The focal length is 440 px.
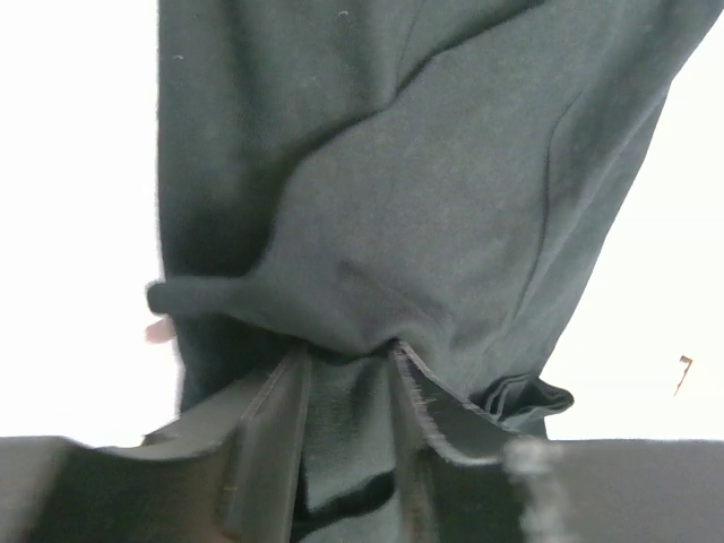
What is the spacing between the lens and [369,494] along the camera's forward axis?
17.5cm

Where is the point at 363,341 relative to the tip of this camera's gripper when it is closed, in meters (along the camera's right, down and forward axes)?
(0.006, -0.003, -0.002)

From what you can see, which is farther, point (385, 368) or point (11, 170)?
point (385, 368)

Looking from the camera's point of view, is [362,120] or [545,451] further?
[362,120]

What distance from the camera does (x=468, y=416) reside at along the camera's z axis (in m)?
0.08

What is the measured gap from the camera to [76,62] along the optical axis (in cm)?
8.5

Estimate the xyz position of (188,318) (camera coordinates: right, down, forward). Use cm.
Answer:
(-4.9, 1.2, 12.0)

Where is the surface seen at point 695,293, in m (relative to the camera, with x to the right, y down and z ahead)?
(0.382, 0.022, 0.511)

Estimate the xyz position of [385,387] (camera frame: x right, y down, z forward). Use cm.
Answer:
(0.6, 4.0, 15.9)

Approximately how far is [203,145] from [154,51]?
0.02 metres

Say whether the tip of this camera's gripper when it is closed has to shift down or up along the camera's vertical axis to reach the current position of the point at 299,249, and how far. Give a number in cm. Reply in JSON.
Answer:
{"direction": "up", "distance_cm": 3.2}

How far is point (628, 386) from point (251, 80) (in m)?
0.54

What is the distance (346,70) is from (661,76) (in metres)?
0.17

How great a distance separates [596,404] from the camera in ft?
1.45

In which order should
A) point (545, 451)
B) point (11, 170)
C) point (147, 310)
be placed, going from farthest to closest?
1. point (147, 310)
2. point (11, 170)
3. point (545, 451)

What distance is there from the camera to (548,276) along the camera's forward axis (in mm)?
238

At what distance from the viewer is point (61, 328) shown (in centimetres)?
10.3

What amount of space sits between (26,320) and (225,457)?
0.07 m

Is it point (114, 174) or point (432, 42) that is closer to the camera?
point (114, 174)

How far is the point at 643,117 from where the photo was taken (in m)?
0.21

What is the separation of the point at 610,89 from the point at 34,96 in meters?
0.22

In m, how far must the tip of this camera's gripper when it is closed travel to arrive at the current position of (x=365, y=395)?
0.02

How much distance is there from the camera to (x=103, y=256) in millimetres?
102

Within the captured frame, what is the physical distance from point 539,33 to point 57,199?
0.16 metres

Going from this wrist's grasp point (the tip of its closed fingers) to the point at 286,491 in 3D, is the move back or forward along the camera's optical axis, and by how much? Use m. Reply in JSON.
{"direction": "back", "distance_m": 0.028}

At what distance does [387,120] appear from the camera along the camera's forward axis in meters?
0.13

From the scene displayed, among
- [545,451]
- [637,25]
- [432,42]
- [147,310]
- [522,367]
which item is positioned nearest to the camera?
[545,451]
